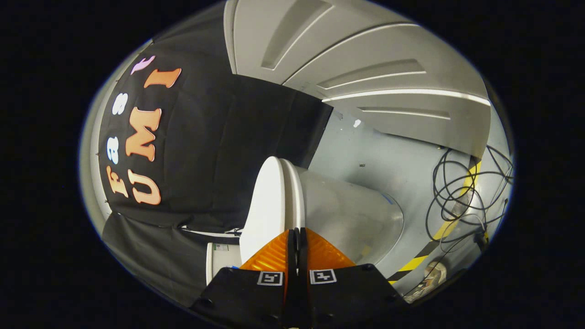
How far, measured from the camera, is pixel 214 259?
0.413 meters
